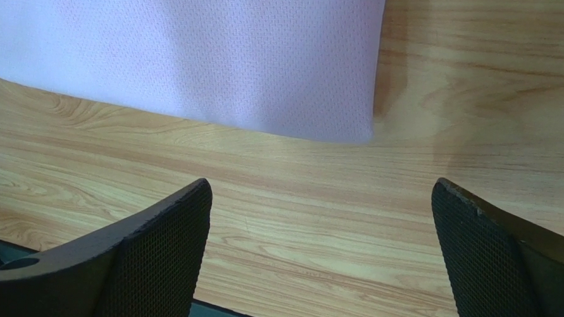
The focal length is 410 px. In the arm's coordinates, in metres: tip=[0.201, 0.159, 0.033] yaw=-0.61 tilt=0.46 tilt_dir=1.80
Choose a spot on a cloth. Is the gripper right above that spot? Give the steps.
Cloth: at (194, 14)
Spot straight below the gripper: (344, 147)
Error right in the image ≈ -0.045 m
Error up in the image ≈ 0.058 m
Image right, in the arm's axes = (cos(yaw), sin(yaw)) = (cos(-0.61), sin(-0.61)) = (0.820, -0.573)
Image up, in the arm's axes = (-sin(yaw), cos(yaw)) = (0.573, 0.820)
Move = error right × image right + error up × image up = -0.045 × (0.820, -0.573) + 0.058 × (0.573, 0.820) = (-0.004, 0.073) m
New position = tip + move = (0.201, 0.159) + (-0.004, 0.073) = (0.197, 0.232) m
Distance to move = √((-0.004)² + 0.073²) = 0.073 m
Lined up (within 0.02 m)? 0.073 ≥ 0.02, so no
